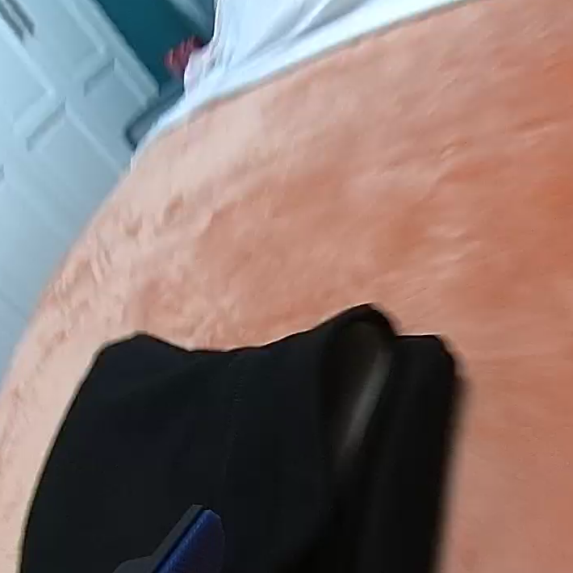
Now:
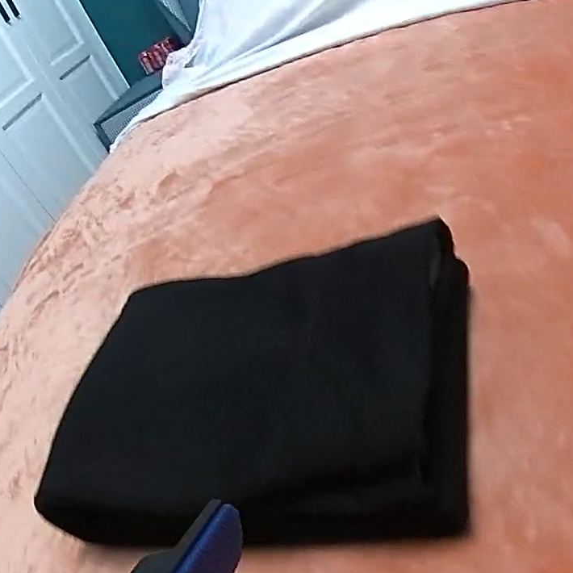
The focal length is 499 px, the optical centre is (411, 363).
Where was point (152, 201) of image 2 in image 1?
[157, 231]
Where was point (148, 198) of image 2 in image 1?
[153, 228]
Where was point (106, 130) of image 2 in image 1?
[136, 137]
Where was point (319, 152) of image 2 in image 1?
[319, 177]
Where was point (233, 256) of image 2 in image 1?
[220, 311]
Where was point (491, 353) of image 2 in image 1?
[486, 480]
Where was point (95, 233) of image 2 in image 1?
[103, 266]
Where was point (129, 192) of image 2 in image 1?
[137, 218]
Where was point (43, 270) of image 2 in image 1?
[54, 305]
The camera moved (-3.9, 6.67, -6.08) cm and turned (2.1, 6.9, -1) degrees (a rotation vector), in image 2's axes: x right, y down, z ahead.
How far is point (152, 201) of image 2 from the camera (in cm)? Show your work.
Match in image 1: (157, 231)
Lens distortion: too large to triangulate
Depth: about 60.2 cm
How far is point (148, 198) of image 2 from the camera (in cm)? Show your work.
Match in image 1: (153, 228)
Lens distortion: too large to triangulate
Depth: about 61.5 cm
